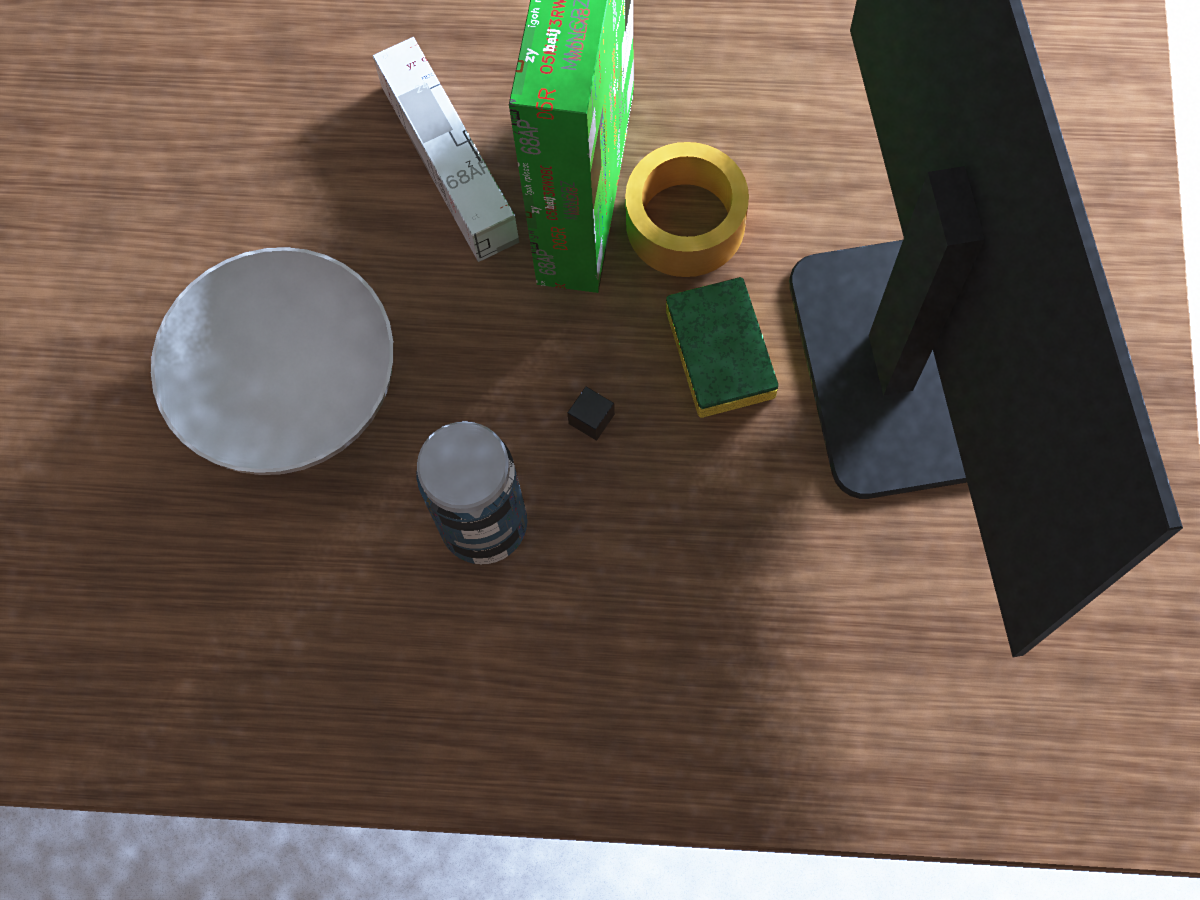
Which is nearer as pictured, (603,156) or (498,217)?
(603,156)

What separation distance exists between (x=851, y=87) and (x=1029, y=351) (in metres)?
0.49

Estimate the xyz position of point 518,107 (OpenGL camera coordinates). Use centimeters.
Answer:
(-5.5, 23.2, -100.1)

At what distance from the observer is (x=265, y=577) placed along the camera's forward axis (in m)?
1.19

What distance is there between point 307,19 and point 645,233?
40.0 cm

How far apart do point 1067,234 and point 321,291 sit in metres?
0.65

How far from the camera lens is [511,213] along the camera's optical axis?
1233mm

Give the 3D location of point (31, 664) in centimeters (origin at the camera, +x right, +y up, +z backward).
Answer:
(-45.1, -17.0, -117.0)

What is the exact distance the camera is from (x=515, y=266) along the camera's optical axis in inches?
50.11

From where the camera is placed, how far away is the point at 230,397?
123.4cm

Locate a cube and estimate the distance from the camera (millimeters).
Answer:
(591, 413), 1197 millimeters

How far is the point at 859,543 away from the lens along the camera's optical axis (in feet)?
3.88

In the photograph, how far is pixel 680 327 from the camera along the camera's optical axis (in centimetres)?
122.0

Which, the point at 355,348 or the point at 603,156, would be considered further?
the point at 355,348

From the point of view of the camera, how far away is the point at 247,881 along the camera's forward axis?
173.0 centimetres

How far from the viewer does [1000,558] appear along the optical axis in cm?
104.9

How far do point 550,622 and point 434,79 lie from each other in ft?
1.58
